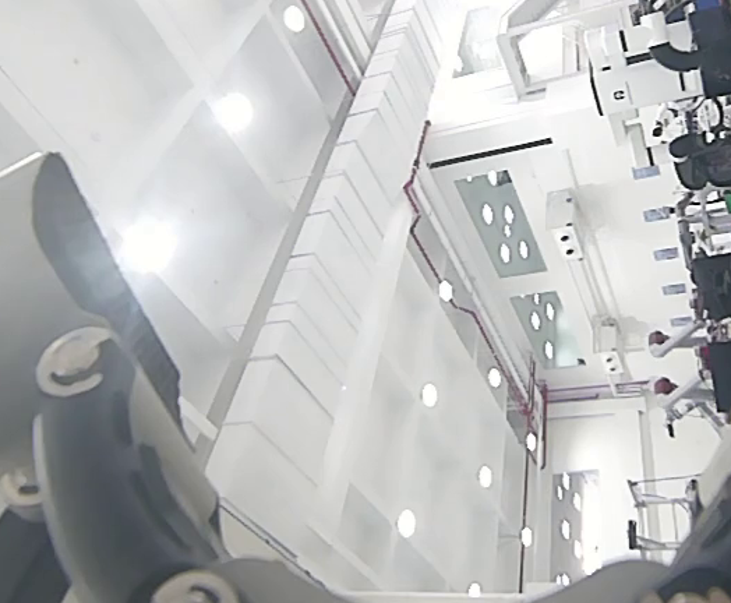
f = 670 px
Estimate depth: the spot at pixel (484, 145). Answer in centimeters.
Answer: 646 cm
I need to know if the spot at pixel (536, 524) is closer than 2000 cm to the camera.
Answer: yes
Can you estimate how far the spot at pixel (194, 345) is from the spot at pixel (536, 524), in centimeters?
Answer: 464 cm
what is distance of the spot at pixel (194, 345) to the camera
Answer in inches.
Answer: 209 in
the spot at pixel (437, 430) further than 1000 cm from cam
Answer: no
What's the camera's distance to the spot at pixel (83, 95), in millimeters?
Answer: 4330 mm
